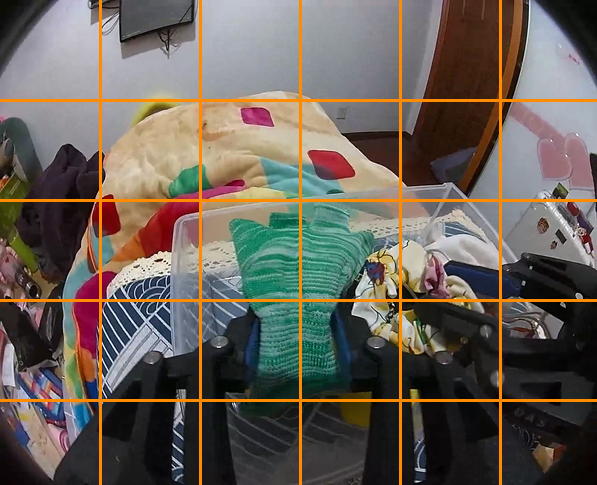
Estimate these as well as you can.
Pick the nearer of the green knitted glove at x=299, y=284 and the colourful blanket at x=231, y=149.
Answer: the green knitted glove
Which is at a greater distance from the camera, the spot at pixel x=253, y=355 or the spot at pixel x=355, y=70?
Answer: the spot at pixel x=355, y=70
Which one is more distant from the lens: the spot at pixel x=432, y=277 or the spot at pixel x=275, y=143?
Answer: the spot at pixel x=275, y=143
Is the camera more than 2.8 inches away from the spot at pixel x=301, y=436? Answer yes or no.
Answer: yes
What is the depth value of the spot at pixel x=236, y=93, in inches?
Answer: about 44.3 inches
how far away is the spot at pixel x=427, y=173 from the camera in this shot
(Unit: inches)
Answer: about 62.2 inches
